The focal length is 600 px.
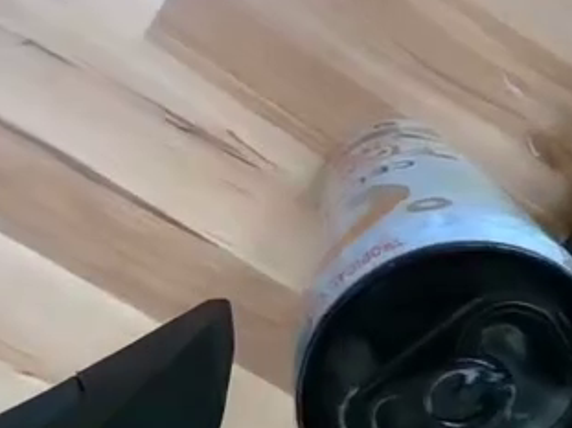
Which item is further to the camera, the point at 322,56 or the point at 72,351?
the point at 72,351

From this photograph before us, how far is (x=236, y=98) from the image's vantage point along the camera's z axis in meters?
0.241

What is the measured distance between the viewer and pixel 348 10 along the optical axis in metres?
0.227

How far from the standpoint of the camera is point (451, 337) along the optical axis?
97 mm

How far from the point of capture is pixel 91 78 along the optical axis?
0.800 feet

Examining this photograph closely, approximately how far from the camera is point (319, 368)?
10.1cm

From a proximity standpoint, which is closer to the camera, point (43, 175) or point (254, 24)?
point (254, 24)

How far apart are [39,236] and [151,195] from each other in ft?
0.164

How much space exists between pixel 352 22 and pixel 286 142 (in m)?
0.053

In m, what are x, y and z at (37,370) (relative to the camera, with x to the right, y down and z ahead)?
(-0.108, 0.069, 0.282)

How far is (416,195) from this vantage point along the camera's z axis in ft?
0.405

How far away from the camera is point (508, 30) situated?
22.4 cm

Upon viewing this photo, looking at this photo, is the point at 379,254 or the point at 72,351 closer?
the point at 379,254

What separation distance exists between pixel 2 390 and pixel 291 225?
151mm

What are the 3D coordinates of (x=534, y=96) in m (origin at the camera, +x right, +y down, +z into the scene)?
(0.101, -0.048, 0.229)

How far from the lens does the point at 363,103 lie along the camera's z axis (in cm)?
23.7

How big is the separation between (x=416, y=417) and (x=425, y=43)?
0.167 m

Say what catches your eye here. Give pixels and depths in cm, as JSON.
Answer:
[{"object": "pale upright can", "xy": [455, 371], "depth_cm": 9.7}]
